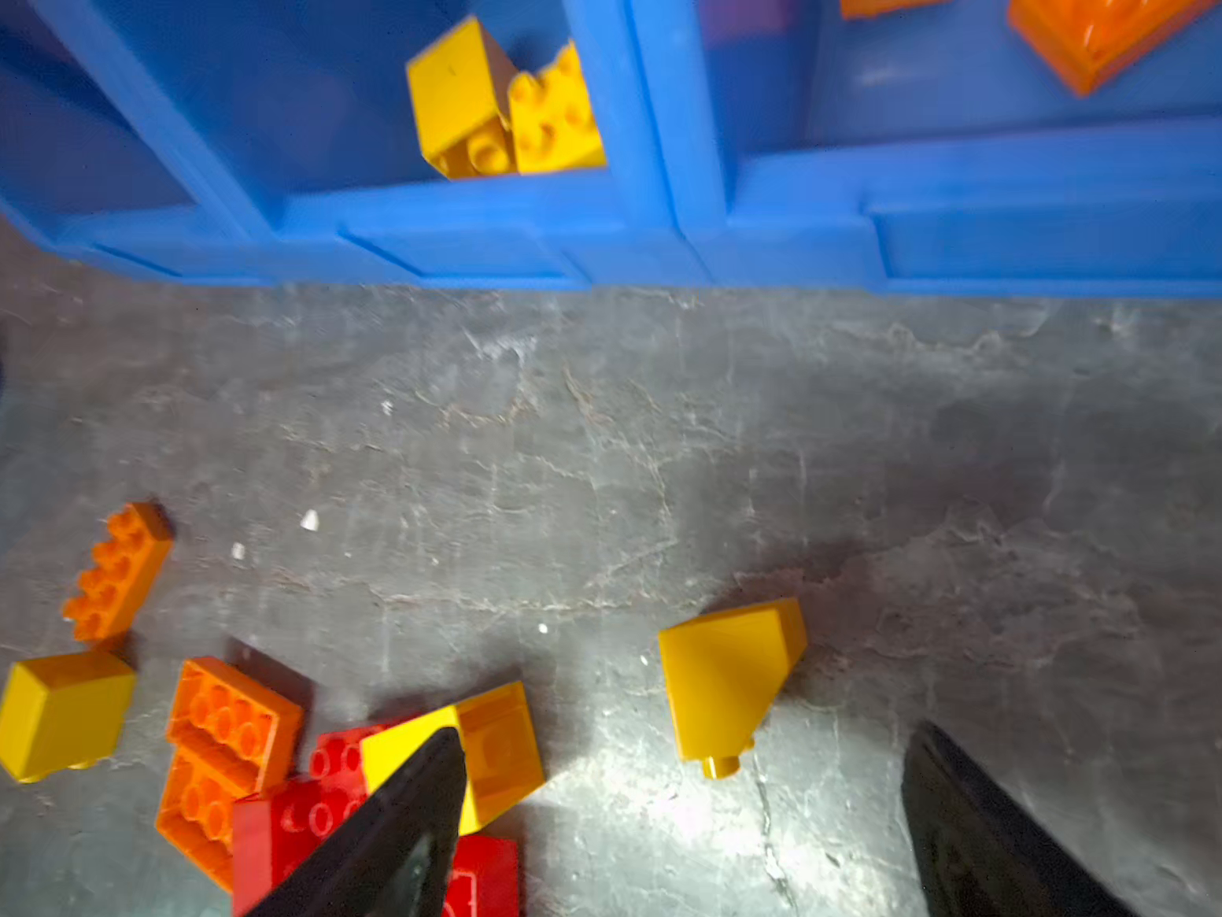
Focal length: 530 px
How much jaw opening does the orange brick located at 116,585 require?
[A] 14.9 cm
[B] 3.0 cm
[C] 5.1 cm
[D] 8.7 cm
B
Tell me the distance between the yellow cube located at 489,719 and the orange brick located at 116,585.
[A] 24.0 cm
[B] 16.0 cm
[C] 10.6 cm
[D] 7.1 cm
A
